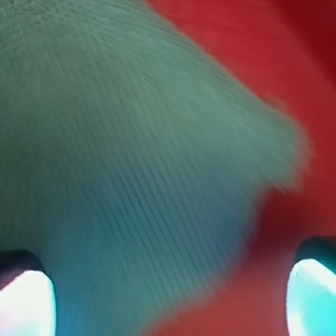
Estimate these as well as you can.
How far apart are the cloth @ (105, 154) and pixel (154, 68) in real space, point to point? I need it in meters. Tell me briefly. 0.031 meters
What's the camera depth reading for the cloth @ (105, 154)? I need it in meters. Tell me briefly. Around 0.093 meters.
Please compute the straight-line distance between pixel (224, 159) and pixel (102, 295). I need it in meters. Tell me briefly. Straight line: 0.056 meters.
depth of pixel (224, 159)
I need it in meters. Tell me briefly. Pixel (224, 159) sits about 0.097 meters away.
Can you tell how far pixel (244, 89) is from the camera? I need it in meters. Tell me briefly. I'd estimate 0.096 meters.
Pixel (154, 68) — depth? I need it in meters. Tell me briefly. Approximately 0.093 meters.
